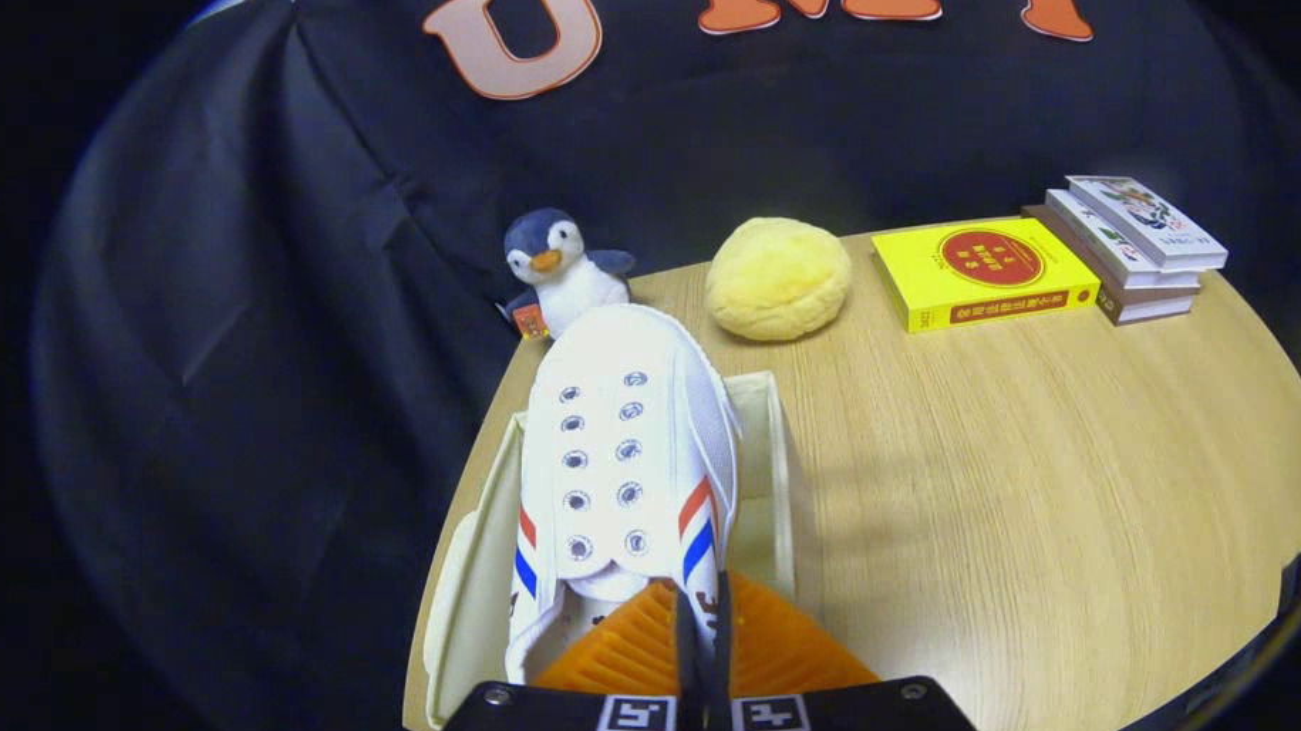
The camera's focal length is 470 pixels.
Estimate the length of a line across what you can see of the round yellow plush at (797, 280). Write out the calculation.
Physical size ≈ 16.7 cm
Opposite edges: (705, 280), (852, 280)
Size in the image = 852 - 705 = 147 px
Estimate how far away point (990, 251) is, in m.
0.511
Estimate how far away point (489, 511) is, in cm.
27.0
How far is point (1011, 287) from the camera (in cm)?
45.4
